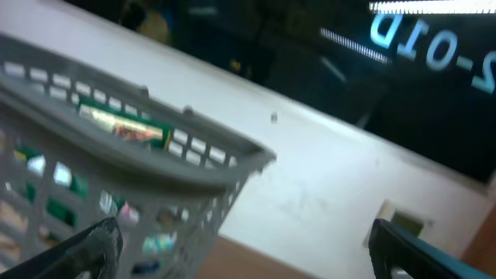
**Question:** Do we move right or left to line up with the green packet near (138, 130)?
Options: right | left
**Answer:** left

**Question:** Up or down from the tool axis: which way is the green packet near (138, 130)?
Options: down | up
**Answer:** down

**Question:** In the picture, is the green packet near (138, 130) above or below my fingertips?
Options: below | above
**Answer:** above

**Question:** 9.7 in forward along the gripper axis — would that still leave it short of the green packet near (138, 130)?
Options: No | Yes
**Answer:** Yes

